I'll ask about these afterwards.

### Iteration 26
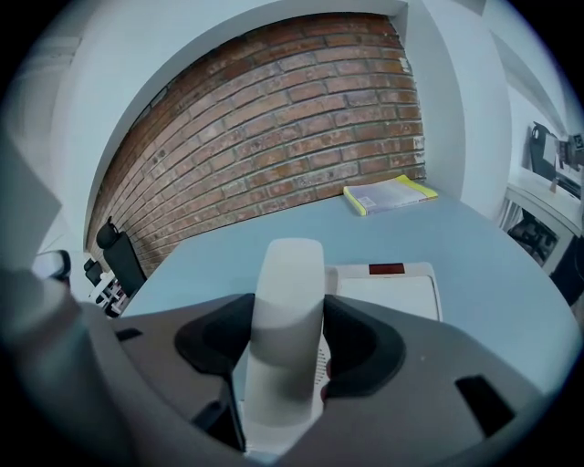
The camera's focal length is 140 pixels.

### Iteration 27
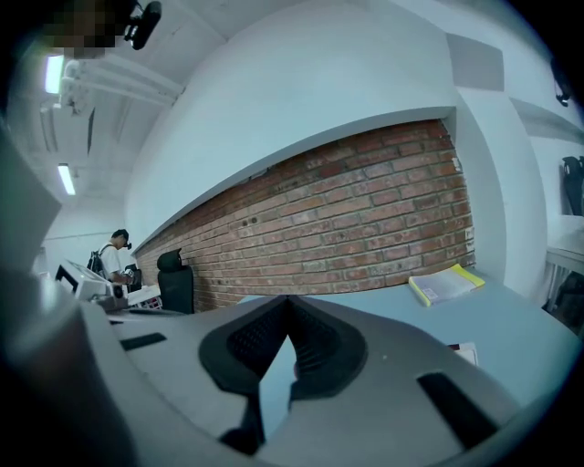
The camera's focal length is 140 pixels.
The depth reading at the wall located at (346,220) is 0.567 m.
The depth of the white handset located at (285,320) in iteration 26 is 0.076 m.
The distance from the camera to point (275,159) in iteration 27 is 0.584 m.
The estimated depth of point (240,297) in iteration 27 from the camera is 0.851 m.
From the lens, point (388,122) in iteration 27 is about 0.393 m away.
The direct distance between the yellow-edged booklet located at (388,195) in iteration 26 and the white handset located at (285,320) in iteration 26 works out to 0.444 m.
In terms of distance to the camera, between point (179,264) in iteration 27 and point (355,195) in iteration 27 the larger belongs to point (179,264) in iteration 27.
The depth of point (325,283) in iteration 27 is 0.624 m.
